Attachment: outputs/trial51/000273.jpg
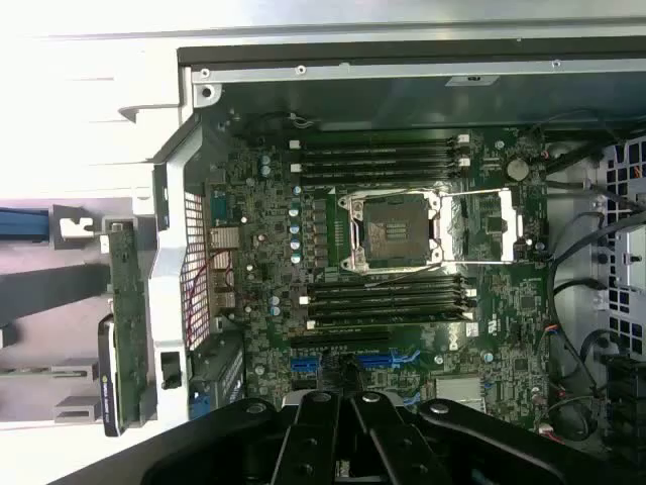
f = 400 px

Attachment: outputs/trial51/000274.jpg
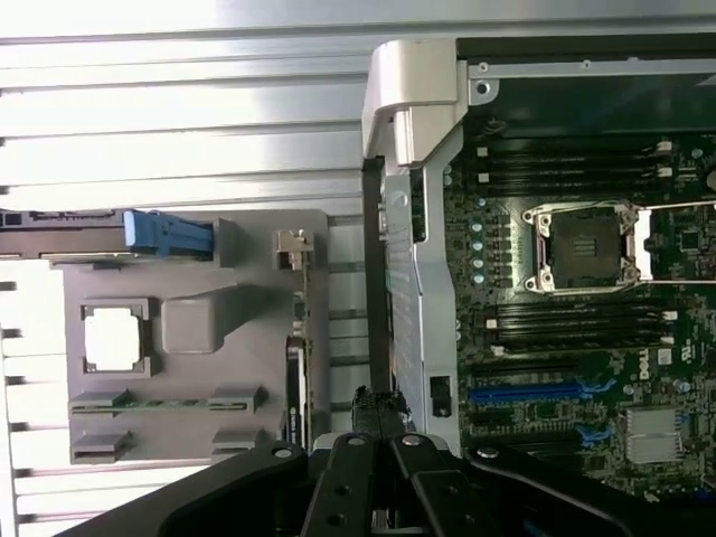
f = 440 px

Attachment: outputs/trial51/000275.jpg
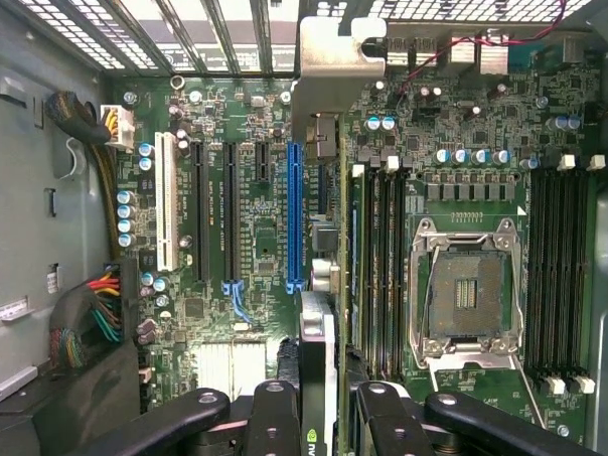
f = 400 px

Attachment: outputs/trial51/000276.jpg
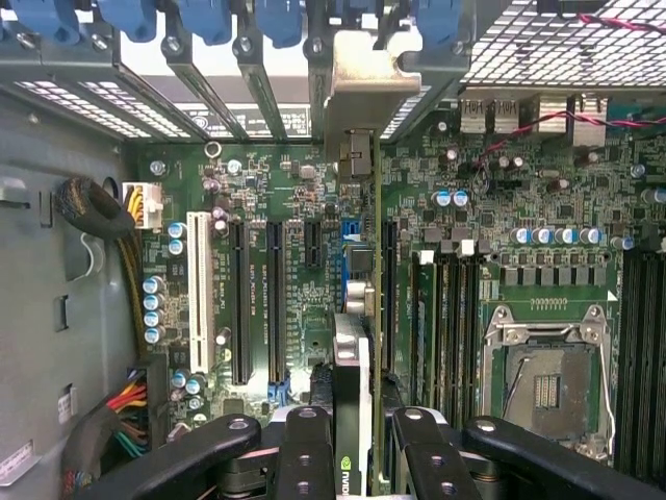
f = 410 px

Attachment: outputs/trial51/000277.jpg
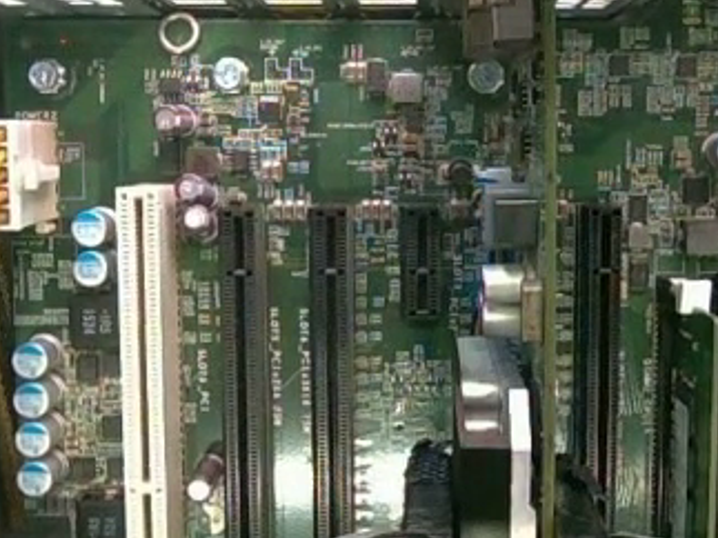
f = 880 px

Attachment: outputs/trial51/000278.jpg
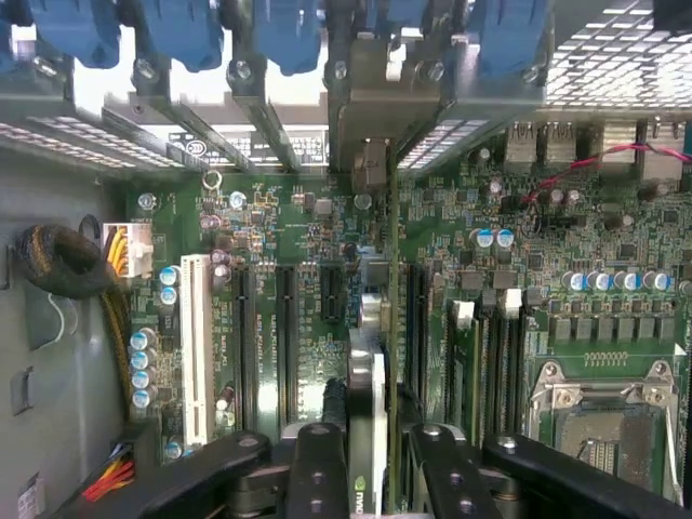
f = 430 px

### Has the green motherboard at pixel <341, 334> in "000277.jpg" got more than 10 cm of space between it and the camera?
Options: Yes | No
Yes

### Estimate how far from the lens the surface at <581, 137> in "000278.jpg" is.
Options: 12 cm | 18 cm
18 cm

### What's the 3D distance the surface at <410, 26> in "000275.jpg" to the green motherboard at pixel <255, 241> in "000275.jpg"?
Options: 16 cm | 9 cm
16 cm

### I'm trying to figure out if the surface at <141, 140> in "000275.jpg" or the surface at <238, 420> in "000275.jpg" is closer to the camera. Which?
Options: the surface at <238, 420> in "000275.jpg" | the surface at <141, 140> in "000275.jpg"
the surface at <238, 420> in "000275.jpg"

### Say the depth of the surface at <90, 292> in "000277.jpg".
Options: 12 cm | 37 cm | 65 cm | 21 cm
21 cm

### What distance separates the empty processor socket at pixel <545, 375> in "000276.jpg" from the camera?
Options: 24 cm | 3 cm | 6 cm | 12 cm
24 cm

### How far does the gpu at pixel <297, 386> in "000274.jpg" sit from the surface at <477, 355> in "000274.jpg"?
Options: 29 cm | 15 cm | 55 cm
15 cm

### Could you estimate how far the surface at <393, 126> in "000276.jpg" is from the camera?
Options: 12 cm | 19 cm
19 cm

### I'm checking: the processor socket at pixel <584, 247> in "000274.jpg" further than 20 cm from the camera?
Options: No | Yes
Yes

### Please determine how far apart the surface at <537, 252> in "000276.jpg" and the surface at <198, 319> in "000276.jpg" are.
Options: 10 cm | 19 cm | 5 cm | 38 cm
19 cm

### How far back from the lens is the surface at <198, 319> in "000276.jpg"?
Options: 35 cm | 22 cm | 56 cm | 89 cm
22 cm

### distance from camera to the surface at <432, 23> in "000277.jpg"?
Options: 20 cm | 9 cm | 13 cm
20 cm

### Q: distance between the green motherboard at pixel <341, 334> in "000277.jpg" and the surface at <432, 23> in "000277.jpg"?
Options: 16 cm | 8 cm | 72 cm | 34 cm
8 cm

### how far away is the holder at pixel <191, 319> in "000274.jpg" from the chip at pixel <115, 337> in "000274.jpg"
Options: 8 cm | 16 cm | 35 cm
16 cm

